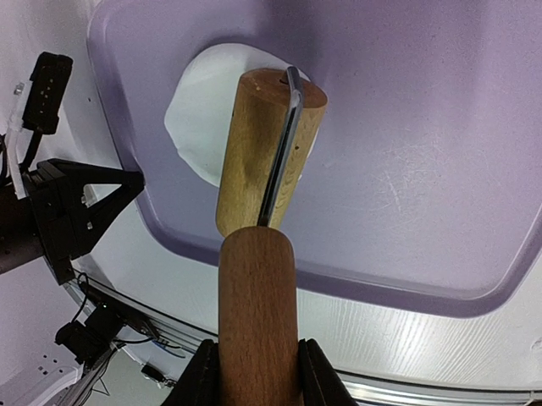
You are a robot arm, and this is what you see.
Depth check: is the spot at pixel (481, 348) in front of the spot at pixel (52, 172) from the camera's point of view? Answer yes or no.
No.
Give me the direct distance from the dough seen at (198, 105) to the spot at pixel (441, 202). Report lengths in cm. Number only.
14.1
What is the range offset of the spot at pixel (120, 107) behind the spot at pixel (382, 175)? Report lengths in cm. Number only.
3.8
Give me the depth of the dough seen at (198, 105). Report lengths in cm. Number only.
14.9
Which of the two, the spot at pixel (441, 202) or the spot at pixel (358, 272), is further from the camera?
spot at pixel (358, 272)
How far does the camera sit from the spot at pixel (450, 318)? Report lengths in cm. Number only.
18.8
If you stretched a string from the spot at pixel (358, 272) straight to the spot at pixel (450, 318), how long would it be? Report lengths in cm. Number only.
9.3
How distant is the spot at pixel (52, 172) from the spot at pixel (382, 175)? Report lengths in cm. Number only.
20.6
